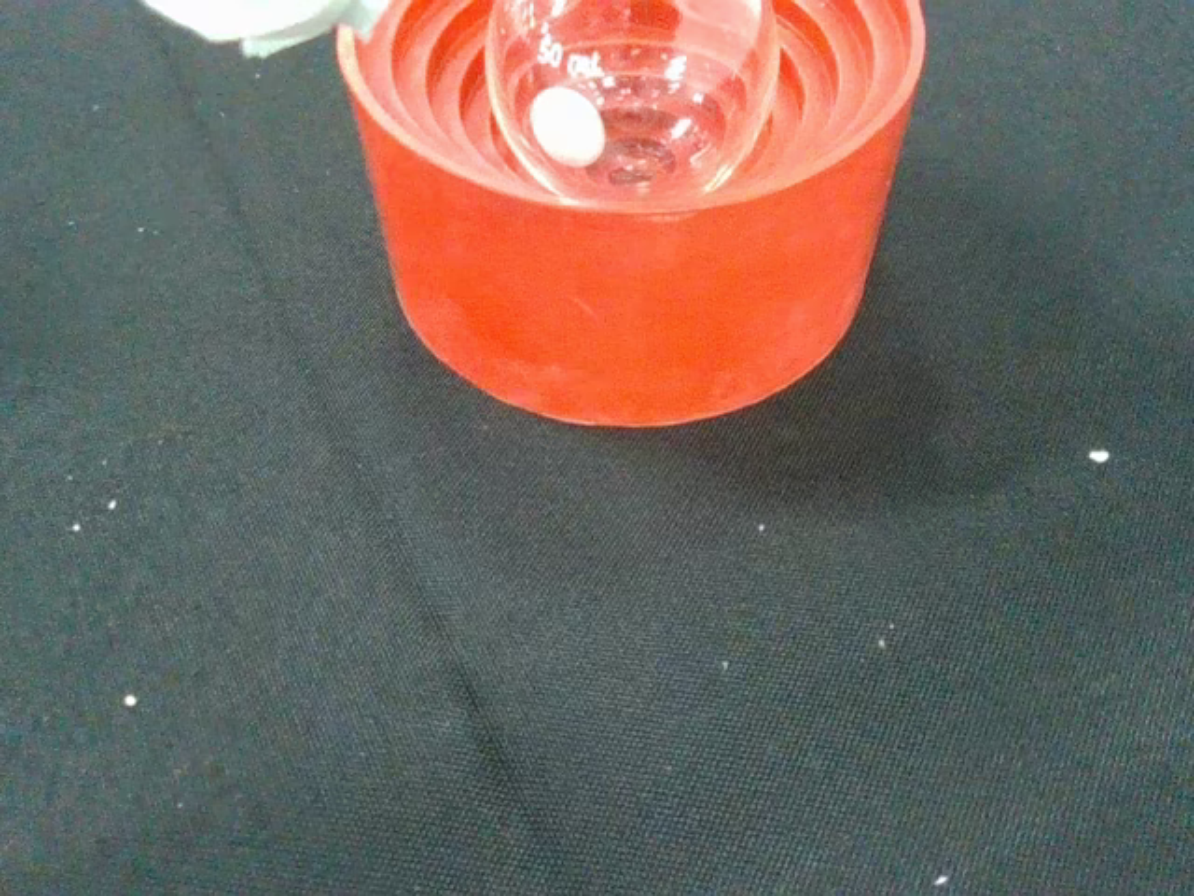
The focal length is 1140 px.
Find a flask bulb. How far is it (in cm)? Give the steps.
Location: (637, 84)
Opposite edges: (491, 104), (773, 104)
Size in the image = 773 - 491 = 282 px
Actual size ~ 4.7 cm
Distance from the camera = focal length * actual size / size in the image = 1140 * 4.7 / 282 = 19.0 cm
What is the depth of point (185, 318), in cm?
21.5
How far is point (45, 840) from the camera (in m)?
0.157
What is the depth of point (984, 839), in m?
0.155
